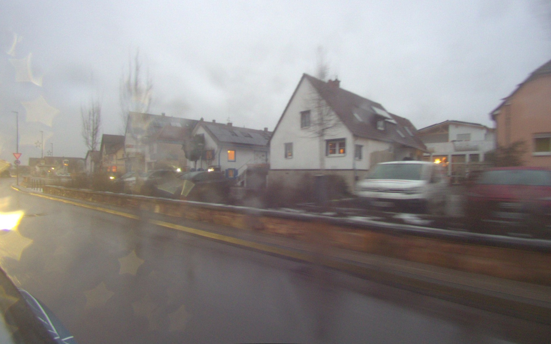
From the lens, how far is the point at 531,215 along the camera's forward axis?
5227 millimetres

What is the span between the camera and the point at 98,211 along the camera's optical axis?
11101 mm

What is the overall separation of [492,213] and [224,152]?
31.9m

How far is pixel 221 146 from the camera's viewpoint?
113 feet

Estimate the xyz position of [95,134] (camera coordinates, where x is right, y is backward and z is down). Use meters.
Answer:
(-10.35, -16.90, -2.08)

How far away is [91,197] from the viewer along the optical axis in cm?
1385

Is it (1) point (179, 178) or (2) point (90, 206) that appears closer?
(1) point (179, 178)

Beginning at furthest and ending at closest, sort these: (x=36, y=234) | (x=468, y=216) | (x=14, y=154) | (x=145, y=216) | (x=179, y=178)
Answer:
(x=14, y=154), (x=179, y=178), (x=145, y=216), (x=36, y=234), (x=468, y=216)

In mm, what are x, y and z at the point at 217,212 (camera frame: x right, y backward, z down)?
(-1386, -7395, 1045)

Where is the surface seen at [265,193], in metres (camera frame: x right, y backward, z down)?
(-0.16, -7.75, 0.60)

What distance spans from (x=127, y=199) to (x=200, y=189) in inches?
149

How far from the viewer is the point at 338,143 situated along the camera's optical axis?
2145cm

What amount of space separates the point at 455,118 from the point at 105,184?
43.5m

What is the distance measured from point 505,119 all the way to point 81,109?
24.5 m

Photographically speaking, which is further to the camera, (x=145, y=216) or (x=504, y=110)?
(x=504, y=110)

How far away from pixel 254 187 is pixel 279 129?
17.3m

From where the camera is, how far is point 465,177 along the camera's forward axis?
15.2 ft

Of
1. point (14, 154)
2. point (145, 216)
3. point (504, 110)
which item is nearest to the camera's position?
point (145, 216)

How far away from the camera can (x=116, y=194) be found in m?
12.0

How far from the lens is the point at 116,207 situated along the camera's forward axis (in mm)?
11014

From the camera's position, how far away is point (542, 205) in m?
4.44

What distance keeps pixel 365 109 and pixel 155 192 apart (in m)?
20.0

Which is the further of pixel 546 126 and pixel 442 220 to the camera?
pixel 546 126
